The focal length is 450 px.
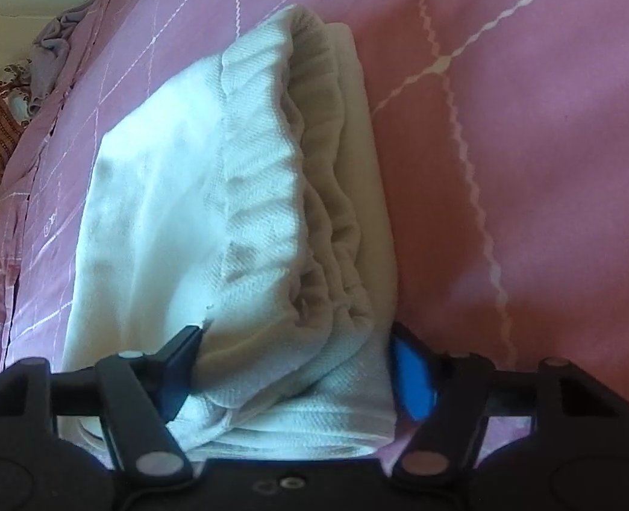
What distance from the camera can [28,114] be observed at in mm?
1069

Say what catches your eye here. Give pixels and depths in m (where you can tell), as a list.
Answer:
- ribbed elastic waistband [269,158]: 0.138 m
- pants [209,206]

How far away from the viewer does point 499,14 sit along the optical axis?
153 millimetres

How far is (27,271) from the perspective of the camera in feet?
2.240

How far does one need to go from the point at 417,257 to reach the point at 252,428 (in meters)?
0.080

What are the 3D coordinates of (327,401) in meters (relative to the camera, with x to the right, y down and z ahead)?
(0.004, 0.041, 0.122)

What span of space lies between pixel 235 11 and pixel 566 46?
28.6 centimetres

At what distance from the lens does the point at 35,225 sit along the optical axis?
2.298ft

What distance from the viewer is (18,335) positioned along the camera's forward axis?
1.967 ft

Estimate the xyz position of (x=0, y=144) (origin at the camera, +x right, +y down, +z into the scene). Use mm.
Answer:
(-876, -301, 1006)

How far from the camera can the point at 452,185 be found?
15.3cm

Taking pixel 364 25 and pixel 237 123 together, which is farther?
pixel 364 25

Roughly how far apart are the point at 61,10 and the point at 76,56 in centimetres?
79.1

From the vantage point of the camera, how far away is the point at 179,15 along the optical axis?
42.4 centimetres

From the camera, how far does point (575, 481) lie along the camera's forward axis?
0.050m

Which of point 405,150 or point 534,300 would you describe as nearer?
point 534,300

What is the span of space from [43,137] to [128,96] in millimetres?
544

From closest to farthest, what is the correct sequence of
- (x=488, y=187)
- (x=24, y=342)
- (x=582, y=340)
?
(x=582, y=340)
(x=488, y=187)
(x=24, y=342)
